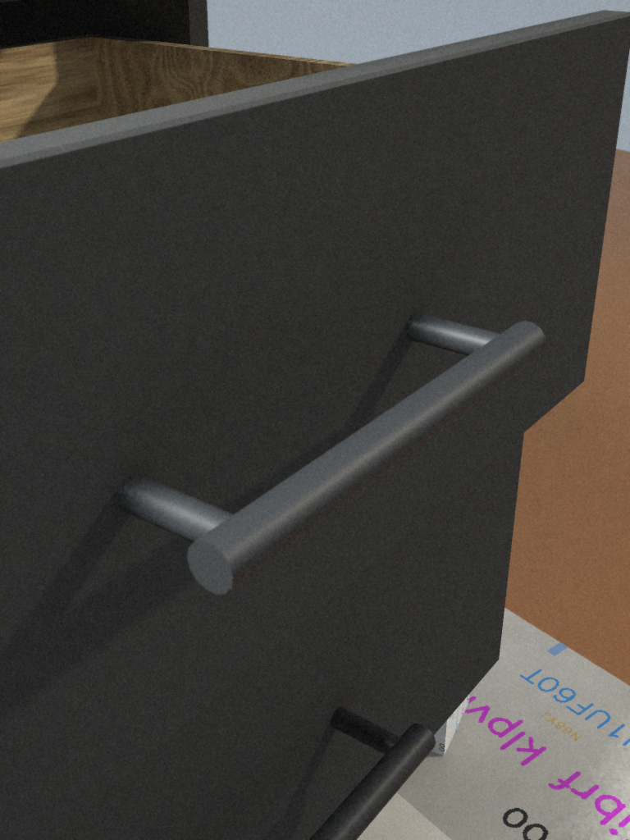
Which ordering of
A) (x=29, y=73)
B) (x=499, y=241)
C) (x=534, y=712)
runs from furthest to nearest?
(x=534, y=712) > (x=29, y=73) > (x=499, y=241)

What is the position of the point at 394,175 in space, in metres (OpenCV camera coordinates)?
(0.020, -0.061, 0.256)

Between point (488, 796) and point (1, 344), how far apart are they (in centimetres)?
56.5

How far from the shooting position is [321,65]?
0.426 meters

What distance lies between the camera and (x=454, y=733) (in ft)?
2.284

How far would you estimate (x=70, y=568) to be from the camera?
199 mm

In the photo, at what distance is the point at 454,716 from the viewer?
0.684 m

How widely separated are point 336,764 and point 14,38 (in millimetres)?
413

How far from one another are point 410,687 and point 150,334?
26.5 centimetres

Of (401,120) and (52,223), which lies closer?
(52,223)

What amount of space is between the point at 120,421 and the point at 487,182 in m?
0.151

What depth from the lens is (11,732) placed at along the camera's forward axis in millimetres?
198

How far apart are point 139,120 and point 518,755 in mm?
589

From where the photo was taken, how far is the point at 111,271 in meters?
0.186

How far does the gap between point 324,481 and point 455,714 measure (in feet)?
1.731

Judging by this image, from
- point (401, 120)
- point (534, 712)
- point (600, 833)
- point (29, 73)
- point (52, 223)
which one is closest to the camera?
point (52, 223)

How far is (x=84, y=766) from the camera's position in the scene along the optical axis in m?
0.220

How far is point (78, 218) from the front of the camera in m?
0.176

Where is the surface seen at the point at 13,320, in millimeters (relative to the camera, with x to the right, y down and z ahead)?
(-50, -17, 171)

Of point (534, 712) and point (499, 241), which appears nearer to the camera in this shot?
point (499, 241)

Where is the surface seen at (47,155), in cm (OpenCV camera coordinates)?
(-4.4, -4.3, 16.8)

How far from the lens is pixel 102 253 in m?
0.183

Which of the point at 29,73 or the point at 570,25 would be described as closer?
the point at 570,25
